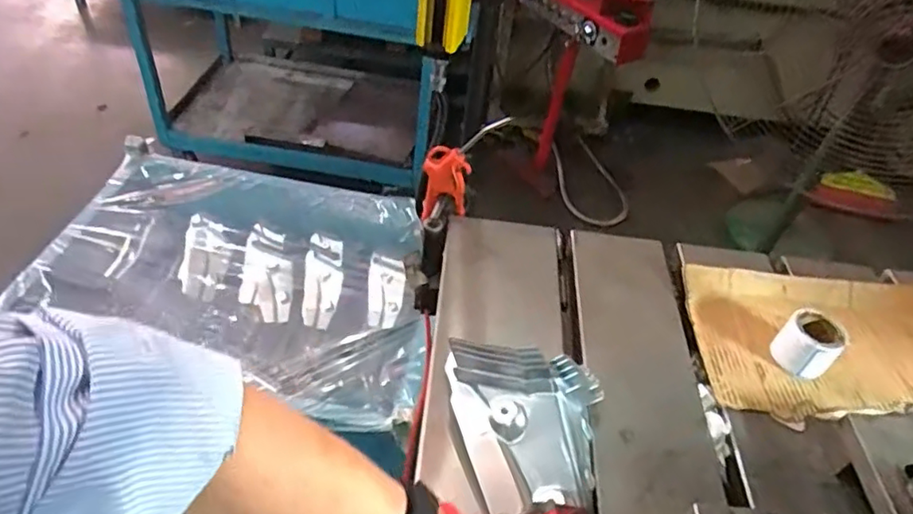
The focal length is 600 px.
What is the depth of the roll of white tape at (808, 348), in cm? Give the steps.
Edges: (829, 318), (787, 372)
True span ≈ 7.8 cm
Apparent span = √((829 - 787)² + (372 - 318)²) = 68 px
Depth = focal length · true span / apparent span = 600 · 7.8 / 68 = 68.8 cm
